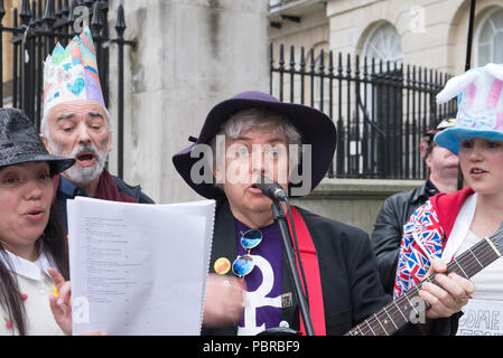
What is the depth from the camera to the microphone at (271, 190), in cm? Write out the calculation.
Opposite edges: (261, 182), (286, 200)
Physical size across the line of sight ≈ 10.7 cm
Size in pixels = √((286 - 261)² + (200 - 182)²) = 31 px
Focal length ≈ 620 px
Distance = focal length × physical size / size in pixels = 620 × 10.7 / 31 = 214.0 cm
